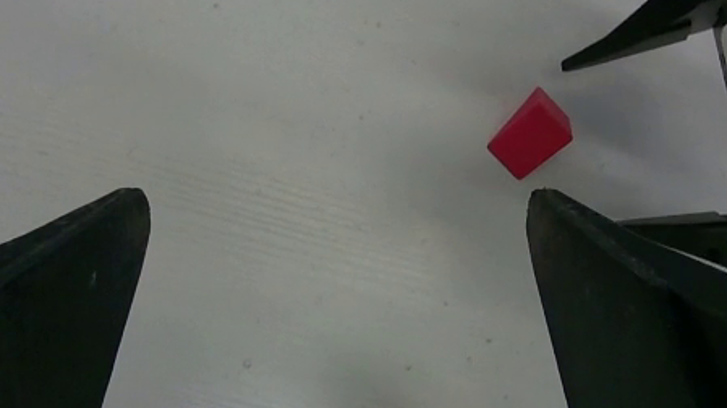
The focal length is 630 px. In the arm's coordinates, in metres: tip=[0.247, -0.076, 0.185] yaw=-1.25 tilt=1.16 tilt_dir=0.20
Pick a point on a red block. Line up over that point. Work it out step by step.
Red block: pixel (530, 133)
Where the gripper would land: (240, 283)
Offset right in the picture: about 0.160 m
Offset up in the picture: about 0.088 m
Picture right, in the arm's axes = (cos(yaw), sin(yaw)) = (cos(-1.25), sin(-1.25)) = (0.315, -0.949)
Picture up, in the arm's axes = (-sin(yaw), cos(yaw)) = (0.949, 0.315)
Move = offset right * picture right + offset up * picture up = 0.160 * (0.315, -0.949) + 0.088 * (0.949, 0.315) = (0.134, -0.124) m
Target = tip + move = (0.247, -0.076) + (0.134, -0.124) = (0.381, -0.200) m
Length of the move = sqrt(0.134^2 + (-0.124)^2) = 0.183 m
Lined up before the move (within 0.02 m)? 0.183 >= 0.02, so no
